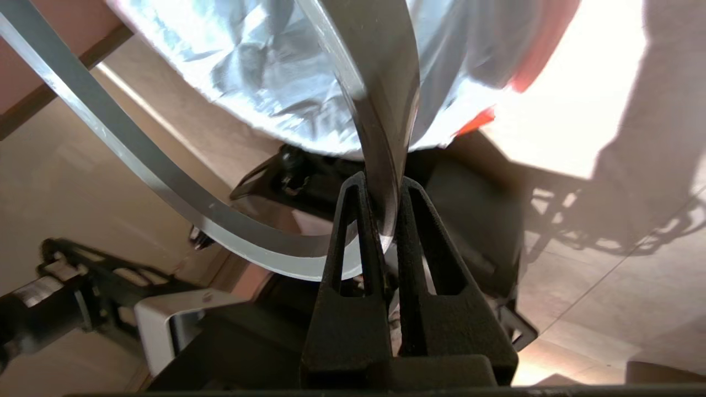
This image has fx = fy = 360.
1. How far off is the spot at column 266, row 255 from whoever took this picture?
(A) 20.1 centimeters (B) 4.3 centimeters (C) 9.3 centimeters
(A)
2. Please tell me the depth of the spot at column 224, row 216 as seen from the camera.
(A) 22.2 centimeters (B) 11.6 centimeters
(A)
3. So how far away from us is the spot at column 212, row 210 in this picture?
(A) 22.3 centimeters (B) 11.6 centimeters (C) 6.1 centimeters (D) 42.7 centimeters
(A)
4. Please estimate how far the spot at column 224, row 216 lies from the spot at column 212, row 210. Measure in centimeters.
0.9 centimeters
